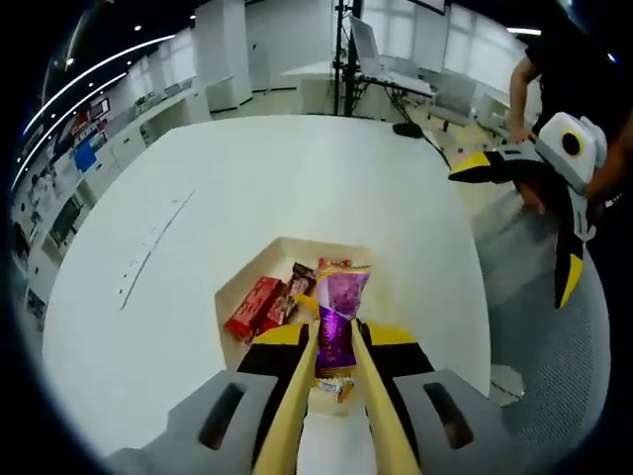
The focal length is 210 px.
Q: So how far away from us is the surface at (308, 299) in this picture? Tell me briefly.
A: 22.5 centimetres from the camera.
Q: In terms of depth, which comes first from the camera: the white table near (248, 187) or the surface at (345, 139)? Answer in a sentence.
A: The white table near (248, 187) is in front.
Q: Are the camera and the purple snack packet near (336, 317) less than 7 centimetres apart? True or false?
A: false
